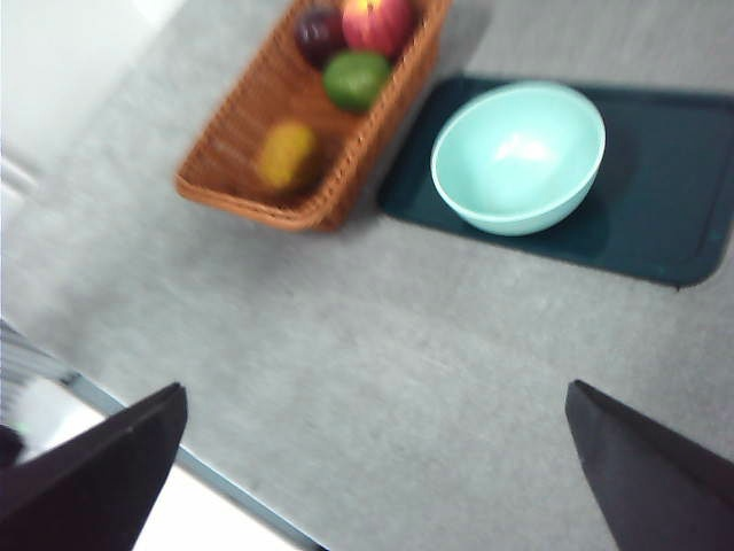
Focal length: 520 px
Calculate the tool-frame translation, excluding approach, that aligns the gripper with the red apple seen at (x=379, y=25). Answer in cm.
0.3 centimeters to the right, 11.2 centimeters up
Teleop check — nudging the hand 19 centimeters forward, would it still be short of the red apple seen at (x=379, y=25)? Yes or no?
yes
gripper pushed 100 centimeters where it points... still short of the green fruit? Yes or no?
no
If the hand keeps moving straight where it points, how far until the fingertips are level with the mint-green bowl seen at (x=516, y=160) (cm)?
32.3 centimeters
